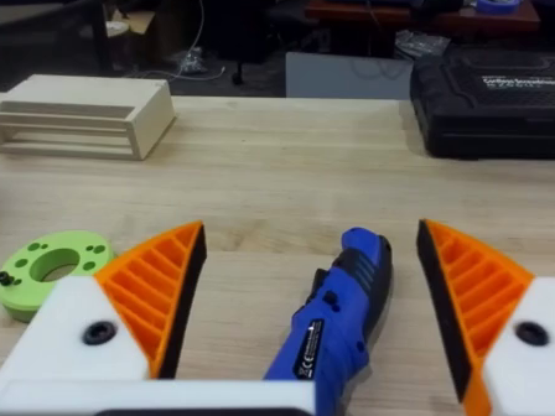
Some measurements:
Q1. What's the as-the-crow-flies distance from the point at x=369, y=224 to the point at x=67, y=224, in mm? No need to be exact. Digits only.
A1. 291

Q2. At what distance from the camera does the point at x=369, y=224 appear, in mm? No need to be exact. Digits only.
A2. 428

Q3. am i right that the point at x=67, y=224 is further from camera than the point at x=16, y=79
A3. No

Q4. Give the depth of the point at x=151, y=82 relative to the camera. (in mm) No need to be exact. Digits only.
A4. 581

